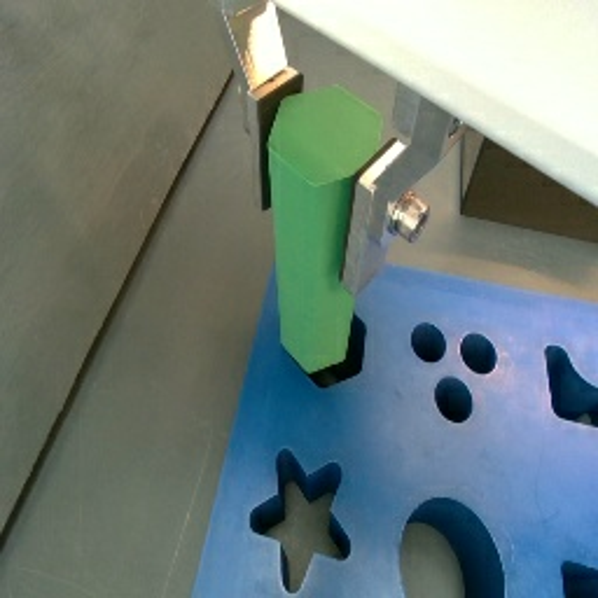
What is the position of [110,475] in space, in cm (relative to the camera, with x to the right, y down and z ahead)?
(-11.4, 8.3, 23.0)

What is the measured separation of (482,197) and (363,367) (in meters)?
0.169

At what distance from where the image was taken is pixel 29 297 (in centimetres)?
23.8

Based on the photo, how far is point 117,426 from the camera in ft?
0.798

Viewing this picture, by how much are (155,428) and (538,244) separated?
304 mm

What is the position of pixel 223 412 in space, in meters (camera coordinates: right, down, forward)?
(-0.046, 0.055, 0.243)

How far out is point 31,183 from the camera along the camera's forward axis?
0.249 metres

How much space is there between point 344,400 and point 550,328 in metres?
0.119

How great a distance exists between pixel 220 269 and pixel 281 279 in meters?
0.134

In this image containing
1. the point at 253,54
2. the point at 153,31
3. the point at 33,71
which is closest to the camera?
the point at 253,54

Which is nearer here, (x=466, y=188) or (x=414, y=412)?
(x=414, y=412)

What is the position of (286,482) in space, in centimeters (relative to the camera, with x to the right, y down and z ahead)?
(-0.3, 8.0, 21.4)

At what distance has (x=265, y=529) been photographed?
19.4 centimetres

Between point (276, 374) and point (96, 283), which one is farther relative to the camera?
point (96, 283)

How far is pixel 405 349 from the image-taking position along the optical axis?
0.656 ft

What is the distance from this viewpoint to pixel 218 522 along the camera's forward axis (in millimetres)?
169

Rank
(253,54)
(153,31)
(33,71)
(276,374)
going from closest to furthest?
1. (253,54)
2. (276,374)
3. (33,71)
4. (153,31)

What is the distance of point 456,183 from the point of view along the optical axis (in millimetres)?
319

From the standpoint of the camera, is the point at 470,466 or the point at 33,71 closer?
the point at 470,466

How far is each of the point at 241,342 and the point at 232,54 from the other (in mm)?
161

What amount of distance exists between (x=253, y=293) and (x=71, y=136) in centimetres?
16.3

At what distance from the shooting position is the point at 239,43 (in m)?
0.129

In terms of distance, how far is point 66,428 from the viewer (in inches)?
9.62
